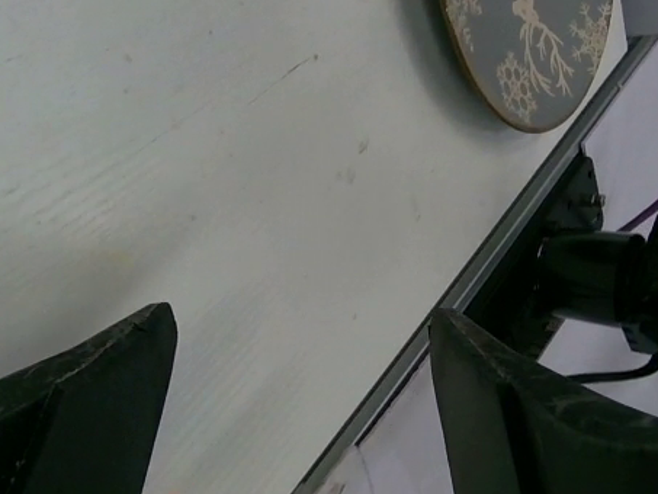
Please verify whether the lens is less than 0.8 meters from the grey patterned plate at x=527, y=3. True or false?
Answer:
true
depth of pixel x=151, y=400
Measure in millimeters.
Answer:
Approximately 131 millimeters.
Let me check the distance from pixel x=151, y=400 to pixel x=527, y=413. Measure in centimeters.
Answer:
Straight line: 8.7 centimeters.
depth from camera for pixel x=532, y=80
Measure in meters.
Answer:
Its depth is about 0.354 meters.
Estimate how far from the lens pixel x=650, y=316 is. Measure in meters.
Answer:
Roughly 0.317 meters.
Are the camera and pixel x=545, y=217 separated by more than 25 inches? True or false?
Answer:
false
